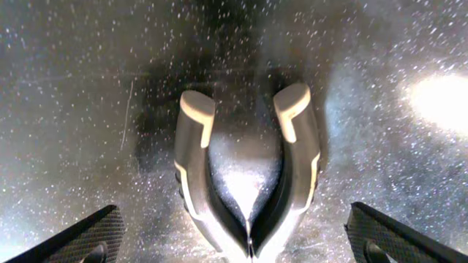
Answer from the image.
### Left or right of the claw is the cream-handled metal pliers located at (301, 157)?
Right.

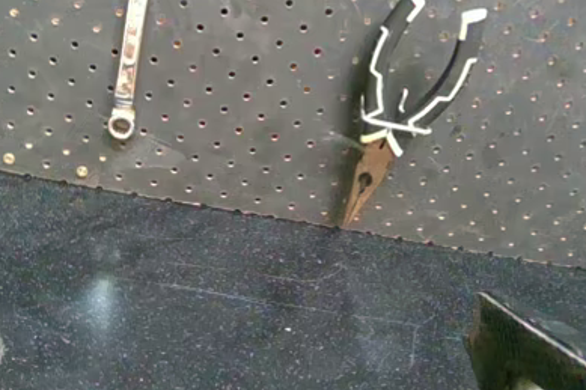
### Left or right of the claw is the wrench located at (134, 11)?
Left.

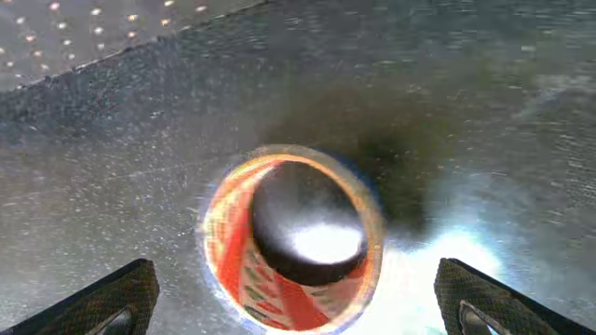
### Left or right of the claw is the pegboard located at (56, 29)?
Left.

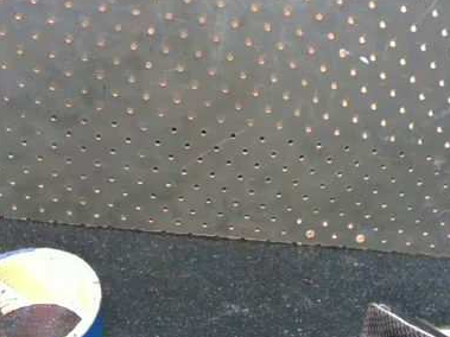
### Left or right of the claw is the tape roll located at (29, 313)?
Left.

